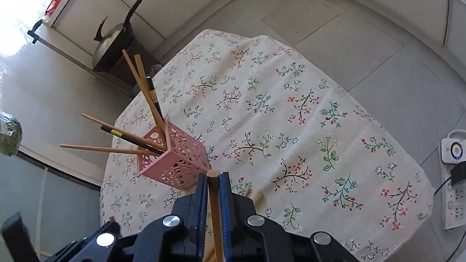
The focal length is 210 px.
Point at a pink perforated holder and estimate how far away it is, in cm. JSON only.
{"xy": [178, 168], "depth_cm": 32.3}
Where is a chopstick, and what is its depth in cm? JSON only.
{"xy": [208, 261], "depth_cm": 27.7}
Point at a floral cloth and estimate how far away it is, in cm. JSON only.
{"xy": [271, 122], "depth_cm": 32.8}
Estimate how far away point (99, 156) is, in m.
0.83
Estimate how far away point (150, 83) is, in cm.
31.1
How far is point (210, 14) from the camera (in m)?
1.21
